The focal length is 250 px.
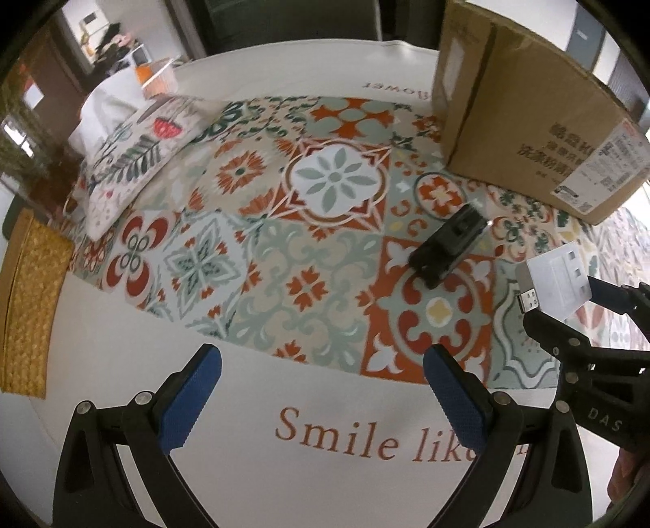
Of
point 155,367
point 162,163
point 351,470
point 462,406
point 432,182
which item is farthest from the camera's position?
point 162,163

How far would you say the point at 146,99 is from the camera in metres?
0.191

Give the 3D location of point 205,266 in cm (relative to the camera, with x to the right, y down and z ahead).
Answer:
(-9.5, -0.8, 18.9)

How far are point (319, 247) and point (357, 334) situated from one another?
69 mm

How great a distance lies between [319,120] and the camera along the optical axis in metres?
0.237

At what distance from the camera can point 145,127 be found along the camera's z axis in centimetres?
19.3

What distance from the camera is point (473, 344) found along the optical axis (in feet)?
0.486

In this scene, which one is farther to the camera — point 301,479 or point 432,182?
point 432,182

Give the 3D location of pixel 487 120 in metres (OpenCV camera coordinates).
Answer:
(0.121, -0.114, 0.126)

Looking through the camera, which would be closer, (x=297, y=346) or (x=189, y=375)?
(x=189, y=375)

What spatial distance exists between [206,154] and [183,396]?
0.257 meters

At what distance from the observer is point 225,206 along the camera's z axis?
206 mm

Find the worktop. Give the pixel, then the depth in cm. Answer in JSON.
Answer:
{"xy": [122, 325], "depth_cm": 17.9}

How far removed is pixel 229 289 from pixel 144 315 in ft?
0.302

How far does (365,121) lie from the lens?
230 millimetres

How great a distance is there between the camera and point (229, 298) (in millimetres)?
177

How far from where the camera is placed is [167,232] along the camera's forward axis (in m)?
0.205

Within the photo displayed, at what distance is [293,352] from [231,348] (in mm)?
46
